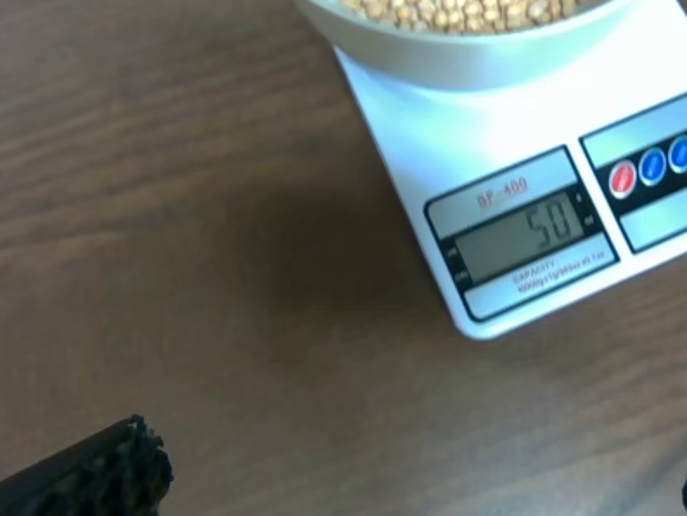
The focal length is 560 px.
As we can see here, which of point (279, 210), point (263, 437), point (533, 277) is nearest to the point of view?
point (533, 277)

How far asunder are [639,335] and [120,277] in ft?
0.759

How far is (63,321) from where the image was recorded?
271mm

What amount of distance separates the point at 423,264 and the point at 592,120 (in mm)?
96

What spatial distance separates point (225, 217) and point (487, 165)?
0.121 m

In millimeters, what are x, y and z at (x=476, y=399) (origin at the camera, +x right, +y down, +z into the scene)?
(56, 59, 230)

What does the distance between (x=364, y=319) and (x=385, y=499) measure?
0.074m

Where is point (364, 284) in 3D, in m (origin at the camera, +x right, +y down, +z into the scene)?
(0.010, 0.012, 0.250)

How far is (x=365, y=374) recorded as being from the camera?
241mm

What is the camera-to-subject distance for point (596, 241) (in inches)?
8.69

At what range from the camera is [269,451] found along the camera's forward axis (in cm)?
24.1

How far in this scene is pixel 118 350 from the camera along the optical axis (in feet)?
0.863

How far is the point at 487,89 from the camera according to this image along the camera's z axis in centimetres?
20.9

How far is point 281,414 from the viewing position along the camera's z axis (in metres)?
0.244

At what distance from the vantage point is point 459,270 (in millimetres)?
226

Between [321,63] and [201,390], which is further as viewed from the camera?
[321,63]

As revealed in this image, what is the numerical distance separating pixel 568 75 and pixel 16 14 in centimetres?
28.1

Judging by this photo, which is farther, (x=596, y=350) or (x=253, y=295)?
(x=253, y=295)

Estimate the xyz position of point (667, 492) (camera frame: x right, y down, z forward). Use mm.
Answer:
(130, 95, 208)

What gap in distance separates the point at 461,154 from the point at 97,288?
173 millimetres

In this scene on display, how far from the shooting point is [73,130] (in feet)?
0.966

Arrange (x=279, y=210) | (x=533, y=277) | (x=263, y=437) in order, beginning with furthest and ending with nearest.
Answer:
(x=279, y=210) → (x=263, y=437) → (x=533, y=277)

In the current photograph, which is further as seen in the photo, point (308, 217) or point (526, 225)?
point (308, 217)
